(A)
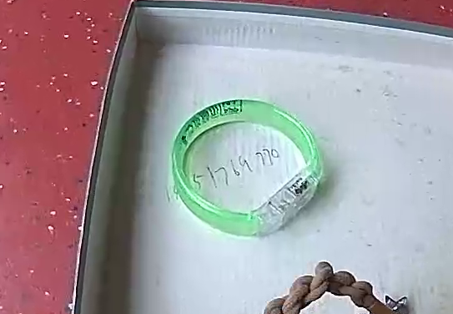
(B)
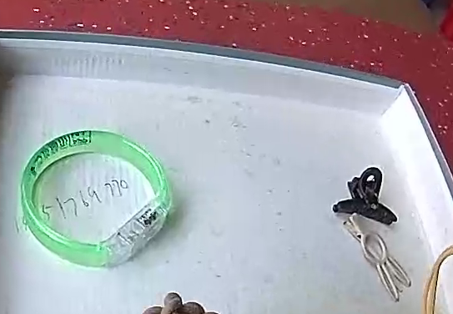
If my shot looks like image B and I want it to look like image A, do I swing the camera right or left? left
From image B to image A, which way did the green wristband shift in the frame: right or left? right
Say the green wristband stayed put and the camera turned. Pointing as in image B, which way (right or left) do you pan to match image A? left
